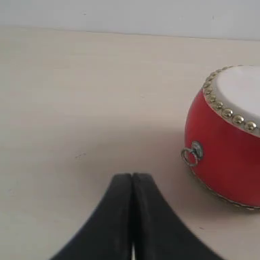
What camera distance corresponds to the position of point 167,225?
0.083m

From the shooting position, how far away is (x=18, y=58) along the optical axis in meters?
0.545

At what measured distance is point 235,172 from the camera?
30.4cm

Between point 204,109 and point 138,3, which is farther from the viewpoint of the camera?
point 138,3

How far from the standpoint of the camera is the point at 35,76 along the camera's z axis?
504 mm

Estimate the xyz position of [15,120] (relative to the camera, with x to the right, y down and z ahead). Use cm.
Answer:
(-14.3, -1.2, 41.8)

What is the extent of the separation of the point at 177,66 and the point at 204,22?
0.460 feet

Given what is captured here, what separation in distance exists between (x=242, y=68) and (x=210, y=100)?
70mm

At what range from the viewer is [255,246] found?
12.23 inches

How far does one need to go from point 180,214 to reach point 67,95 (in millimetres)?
237

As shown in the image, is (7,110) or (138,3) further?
(138,3)

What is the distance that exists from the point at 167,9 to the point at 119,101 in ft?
0.855

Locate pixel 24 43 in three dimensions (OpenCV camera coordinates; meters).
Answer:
(-0.188, -0.155, 0.589)

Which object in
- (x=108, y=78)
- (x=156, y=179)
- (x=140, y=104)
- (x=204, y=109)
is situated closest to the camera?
(x=204, y=109)

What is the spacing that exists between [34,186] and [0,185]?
3.4cm

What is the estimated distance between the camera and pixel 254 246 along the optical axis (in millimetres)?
311

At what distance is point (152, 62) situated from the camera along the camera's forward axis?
57.5 cm

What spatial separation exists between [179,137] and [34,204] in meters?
0.191

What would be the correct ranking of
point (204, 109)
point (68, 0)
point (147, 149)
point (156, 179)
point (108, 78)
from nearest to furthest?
point (204, 109), point (156, 179), point (147, 149), point (108, 78), point (68, 0)

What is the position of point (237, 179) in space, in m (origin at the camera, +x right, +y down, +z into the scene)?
(0.098, 0.044, 0.307)

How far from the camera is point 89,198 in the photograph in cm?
33.5

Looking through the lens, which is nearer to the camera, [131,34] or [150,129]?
[150,129]

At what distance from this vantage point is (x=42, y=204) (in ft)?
1.067
